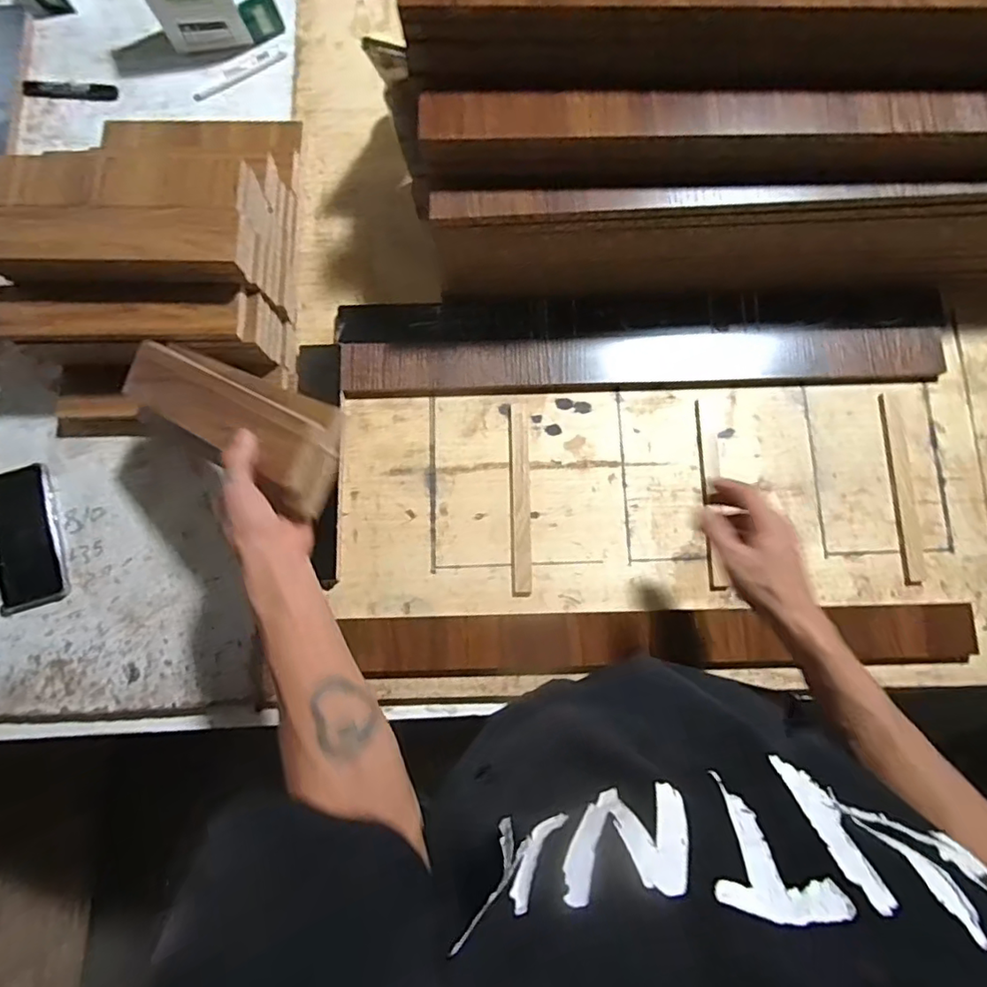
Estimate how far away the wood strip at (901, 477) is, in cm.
70.7
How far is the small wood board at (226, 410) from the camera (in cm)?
55.9
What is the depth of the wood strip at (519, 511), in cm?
70.5
